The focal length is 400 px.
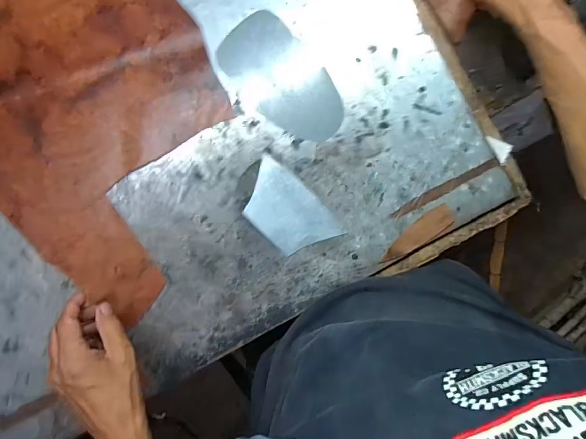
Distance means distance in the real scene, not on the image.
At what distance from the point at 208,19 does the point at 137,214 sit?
240mm

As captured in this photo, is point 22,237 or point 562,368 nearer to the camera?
point 562,368

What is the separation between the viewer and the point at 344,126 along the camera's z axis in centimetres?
47.0

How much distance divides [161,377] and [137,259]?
13.9cm

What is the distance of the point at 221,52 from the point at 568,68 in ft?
1.155

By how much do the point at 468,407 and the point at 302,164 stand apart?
310mm

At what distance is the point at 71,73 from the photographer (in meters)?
0.444

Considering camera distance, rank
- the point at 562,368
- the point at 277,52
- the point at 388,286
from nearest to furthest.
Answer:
the point at 562,368 → the point at 388,286 → the point at 277,52

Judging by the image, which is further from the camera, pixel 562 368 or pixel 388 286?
pixel 388 286

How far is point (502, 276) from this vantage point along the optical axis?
56.19 inches

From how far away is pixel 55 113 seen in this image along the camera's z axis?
44.9 cm

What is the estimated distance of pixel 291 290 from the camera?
0.472 m

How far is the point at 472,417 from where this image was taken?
219mm

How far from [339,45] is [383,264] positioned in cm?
26.5

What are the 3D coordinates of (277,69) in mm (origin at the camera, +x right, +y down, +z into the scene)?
(-18, -177, 466)

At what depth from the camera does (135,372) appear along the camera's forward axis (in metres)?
0.386

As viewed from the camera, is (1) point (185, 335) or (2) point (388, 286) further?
(1) point (185, 335)

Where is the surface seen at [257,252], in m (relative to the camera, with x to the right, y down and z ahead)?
(-0.041, 0.039, 0.471)

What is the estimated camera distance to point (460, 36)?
498mm

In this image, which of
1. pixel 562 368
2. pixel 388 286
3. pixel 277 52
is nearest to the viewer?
pixel 562 368

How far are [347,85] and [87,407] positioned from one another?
0.424 m

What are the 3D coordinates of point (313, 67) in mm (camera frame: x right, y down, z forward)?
(24, -180, 468)

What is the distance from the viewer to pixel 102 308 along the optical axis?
414 mm
